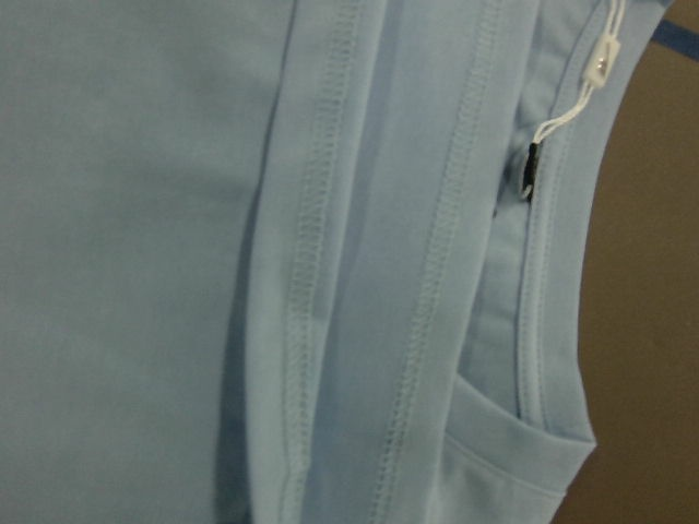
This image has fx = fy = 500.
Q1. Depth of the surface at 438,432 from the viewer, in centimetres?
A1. 15.9 cm

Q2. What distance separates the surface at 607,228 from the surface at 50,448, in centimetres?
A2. 18.7 cm

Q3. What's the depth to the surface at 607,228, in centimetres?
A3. 17.8 cm

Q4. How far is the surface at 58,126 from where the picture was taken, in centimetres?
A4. 13.7 cm

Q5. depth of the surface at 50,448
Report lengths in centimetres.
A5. 13.5 cm

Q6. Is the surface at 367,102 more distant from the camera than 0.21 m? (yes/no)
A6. no

